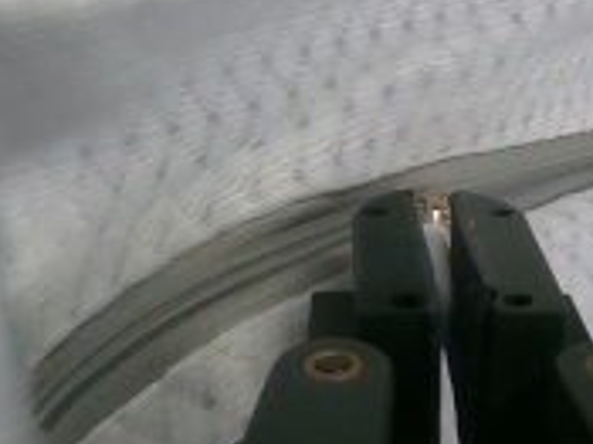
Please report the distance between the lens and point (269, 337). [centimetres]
about 10.5 cm
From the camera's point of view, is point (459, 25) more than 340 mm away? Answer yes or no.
no
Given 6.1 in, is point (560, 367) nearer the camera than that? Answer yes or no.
yes
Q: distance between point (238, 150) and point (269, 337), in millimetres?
about 29 mm
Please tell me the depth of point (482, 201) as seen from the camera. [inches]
about 4.2 in
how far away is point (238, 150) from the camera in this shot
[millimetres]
about 114 mm
